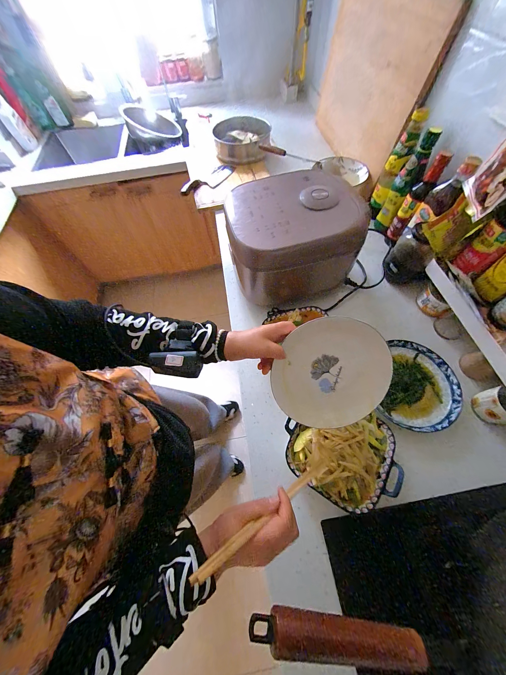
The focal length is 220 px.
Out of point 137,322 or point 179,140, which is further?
point 179,140

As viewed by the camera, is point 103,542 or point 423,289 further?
point 423,289

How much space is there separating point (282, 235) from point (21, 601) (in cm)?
62.3

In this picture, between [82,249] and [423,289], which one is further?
[82,249]

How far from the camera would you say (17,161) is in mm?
1108

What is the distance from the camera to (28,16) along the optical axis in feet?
3.342

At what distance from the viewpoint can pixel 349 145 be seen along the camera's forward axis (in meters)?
1.165

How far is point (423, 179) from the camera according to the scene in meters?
0.572

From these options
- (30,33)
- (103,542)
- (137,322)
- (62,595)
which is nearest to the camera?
(62,595)

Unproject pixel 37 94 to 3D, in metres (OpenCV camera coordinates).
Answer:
(-1.123, -1.269, 1.168)

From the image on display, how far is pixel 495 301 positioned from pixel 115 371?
2.582 feet

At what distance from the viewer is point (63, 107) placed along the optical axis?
1.217 meters

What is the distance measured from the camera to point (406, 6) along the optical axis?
0.694 m

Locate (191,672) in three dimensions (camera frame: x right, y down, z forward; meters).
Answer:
(-0.300, 1.639, 1.095)

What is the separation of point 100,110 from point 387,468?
1.989 meters

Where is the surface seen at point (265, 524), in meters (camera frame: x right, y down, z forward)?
(0.015, 0.228, 0.274)

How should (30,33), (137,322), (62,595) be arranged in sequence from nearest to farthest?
1. (62,595)
2. (137,322)
3. (30,33)

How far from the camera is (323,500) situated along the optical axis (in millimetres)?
420

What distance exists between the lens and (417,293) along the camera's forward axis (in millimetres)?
593

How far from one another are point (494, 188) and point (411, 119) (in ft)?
1.259

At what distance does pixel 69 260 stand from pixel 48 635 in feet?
4.878

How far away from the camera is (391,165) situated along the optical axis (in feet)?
2.139
